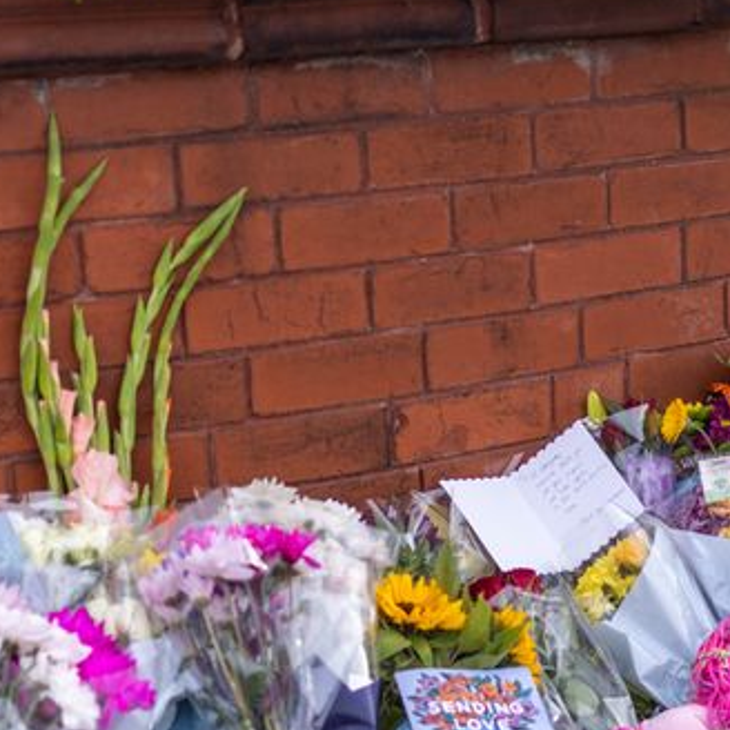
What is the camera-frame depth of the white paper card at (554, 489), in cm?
403.9
